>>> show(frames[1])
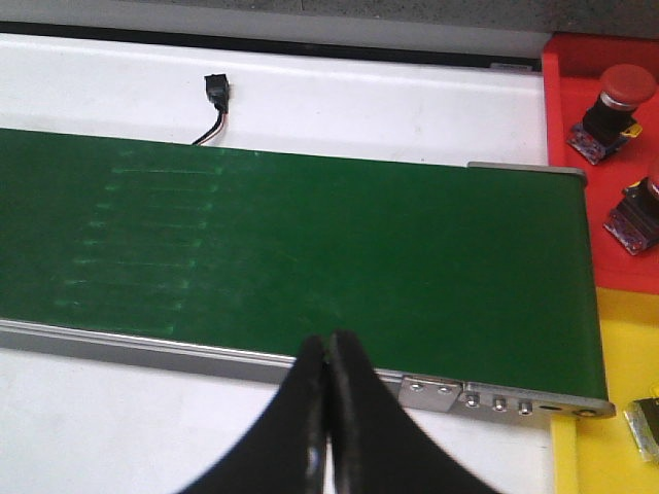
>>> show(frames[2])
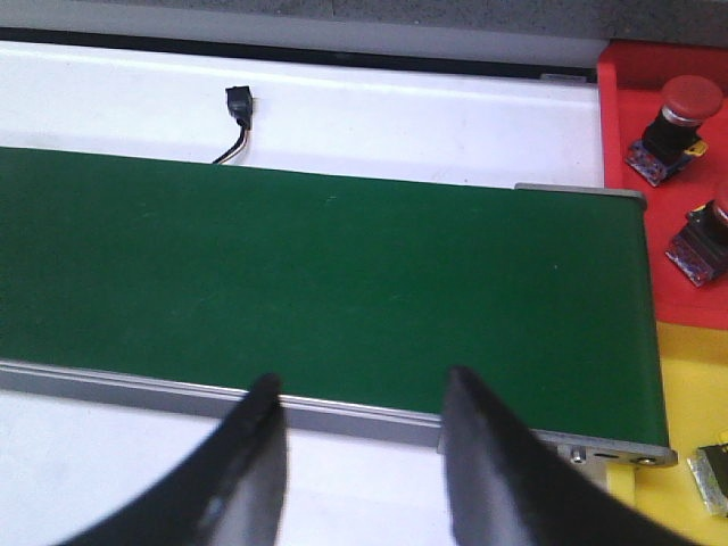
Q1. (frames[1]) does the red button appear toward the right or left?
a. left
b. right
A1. b.

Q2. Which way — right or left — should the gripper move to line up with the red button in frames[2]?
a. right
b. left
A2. a.

